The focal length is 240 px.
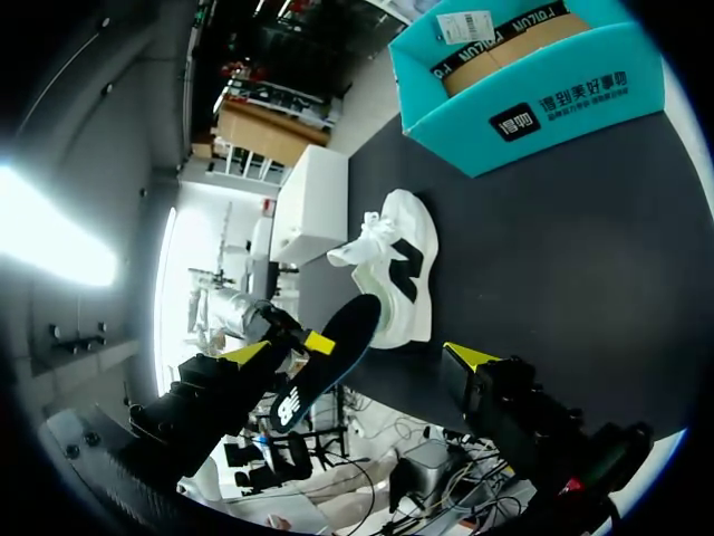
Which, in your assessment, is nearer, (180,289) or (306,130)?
(306,130)

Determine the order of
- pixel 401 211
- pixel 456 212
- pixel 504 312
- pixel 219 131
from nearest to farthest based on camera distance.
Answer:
1. pixel 504 312
2. pixel 456 212
3. pixel 401 211
4. pixel 219 131

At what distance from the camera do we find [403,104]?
270mm

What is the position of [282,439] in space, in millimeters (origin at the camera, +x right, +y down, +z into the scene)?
(-626, 1480, 1499)

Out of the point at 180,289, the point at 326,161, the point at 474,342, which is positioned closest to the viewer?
the point at 474,342

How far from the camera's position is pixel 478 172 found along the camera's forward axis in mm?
321

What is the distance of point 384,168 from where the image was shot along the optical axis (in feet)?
1.84

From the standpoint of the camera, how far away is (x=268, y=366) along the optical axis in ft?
0.32

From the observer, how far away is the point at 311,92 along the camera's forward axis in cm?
287.2

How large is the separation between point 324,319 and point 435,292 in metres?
0.45

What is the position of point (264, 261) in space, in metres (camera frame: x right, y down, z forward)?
(-0.759, -0.006, 1.833)

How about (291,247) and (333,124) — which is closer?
(291,247)

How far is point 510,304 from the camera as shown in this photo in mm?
266

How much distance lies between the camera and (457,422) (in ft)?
0.95

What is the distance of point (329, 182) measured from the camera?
0.67 m

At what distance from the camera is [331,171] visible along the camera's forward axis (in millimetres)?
683

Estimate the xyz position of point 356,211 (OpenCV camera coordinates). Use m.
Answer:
(-0.003, -0.143, 0.652)

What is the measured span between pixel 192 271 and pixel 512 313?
6.225ft

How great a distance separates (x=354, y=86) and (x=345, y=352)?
3716 millimetres

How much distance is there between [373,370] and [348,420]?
1.74m

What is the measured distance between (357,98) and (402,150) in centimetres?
287.9

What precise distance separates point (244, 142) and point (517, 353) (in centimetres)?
398.6
